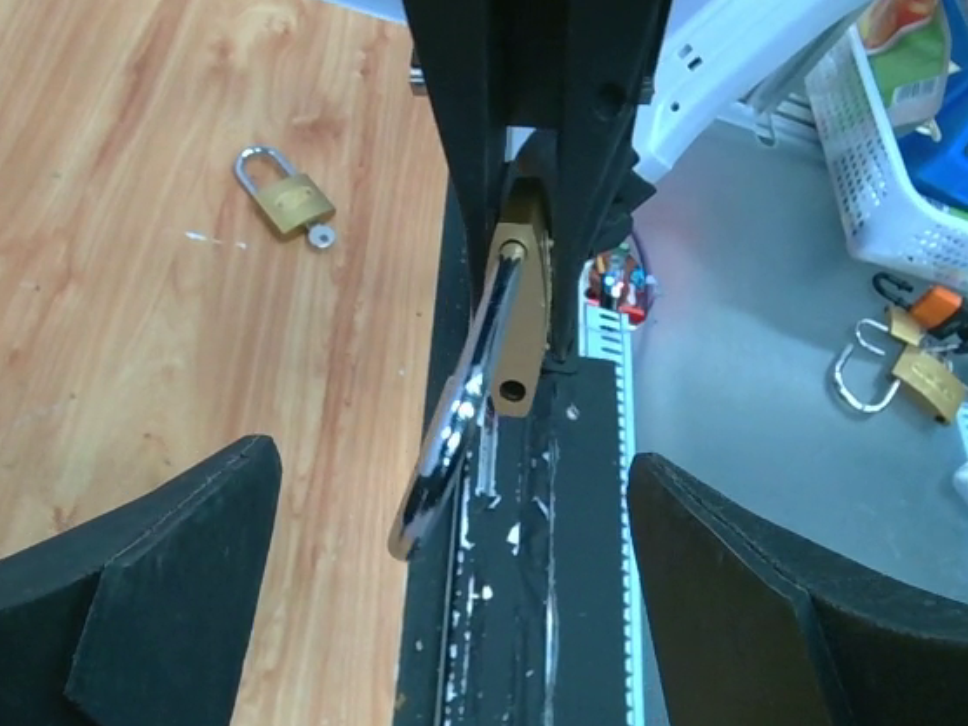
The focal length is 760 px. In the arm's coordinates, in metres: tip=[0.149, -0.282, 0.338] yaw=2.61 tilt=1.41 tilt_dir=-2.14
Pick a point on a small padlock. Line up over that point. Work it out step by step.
Small padlock: pixel (295, 202)
Going straight down, the gripper lands at: (445, 456)
Offset right in the image ~ -0.044 m
Offset up in the image ~ 0.321 m
Image right, in the arm's axes = (cos(yaw), sin(yaw)) = (cos(2.61), sin(2.61)) = (-0.862, 0.507)
Image up, in the arm's axes = (-sin(yaw), cos(yaw)) = (-0.507, -0.862)
Move = offset right * image right + offset up * image up = -0.044 * (-0.862, 0.507) + 0.321 * (-0.507, -0.862) = (-0.125, -0.299) m
Goal = tip + move = (0.149, -0.282) + (-0.125, -0.299) = (0.024, -0.581) m
Distance to move = sqrt((-0.125)**2 + (-0.299)**2) = 0.324 m
Lined up to begin with (within 0.02 m)? 0.324 >= 0.02, so no
